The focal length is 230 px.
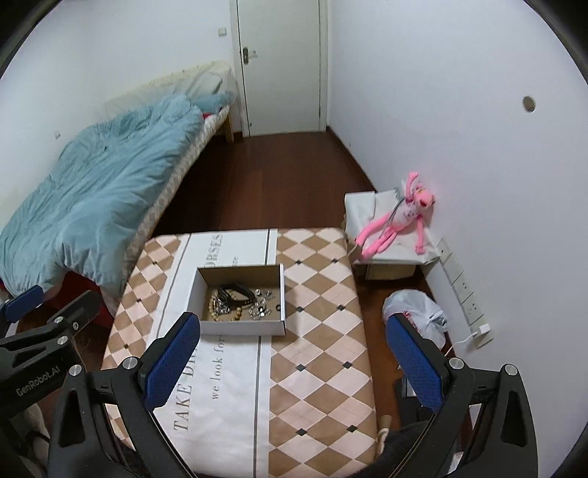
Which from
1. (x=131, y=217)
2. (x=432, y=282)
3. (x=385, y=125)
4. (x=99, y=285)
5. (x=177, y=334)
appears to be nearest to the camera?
(x=177, y=334)

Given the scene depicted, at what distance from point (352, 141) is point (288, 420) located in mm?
1856

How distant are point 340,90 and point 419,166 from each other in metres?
1.324

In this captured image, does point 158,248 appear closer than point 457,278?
Yes

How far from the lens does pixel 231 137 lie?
2.163 metres

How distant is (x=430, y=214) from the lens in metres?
0.813

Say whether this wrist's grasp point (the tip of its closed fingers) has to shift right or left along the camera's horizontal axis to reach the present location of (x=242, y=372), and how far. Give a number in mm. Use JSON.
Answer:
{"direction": "left", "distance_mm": 91}

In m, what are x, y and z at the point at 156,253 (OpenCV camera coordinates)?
(-0.381, 0.010, 0.556)

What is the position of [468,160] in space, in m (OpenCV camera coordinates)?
(0.573, -0.289, 0.527)

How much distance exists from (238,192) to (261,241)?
3.528 feet

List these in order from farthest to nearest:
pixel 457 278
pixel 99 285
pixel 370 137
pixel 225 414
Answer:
pixel 370 137 > pixel 457 278 > pixel 99 285 > pixel 225 414

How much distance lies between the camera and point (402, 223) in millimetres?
881

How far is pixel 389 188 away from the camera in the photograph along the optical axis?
1.171 meters

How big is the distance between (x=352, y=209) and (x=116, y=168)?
113.6cm

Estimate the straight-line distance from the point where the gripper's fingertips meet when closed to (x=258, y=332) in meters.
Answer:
0.295

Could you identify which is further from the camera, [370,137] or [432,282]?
[370,137]

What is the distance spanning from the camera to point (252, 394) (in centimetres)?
33.1

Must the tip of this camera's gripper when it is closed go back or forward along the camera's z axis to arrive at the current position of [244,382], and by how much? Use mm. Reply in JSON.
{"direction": "forward", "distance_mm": 216}

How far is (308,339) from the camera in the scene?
40.2cm

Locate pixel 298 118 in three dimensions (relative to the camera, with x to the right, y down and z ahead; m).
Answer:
(0.072, -1.446, 2.190)

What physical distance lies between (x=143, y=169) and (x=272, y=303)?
2.343ft

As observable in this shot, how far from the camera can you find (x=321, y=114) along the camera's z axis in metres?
2.173

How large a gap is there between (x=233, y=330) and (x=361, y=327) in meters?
0.242

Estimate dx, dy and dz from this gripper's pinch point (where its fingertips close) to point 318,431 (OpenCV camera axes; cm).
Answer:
(4.2, 26.2, 15.4)

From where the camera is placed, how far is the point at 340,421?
0.292 metres

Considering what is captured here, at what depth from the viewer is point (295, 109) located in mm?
2108

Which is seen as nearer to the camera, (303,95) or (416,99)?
(416,99)
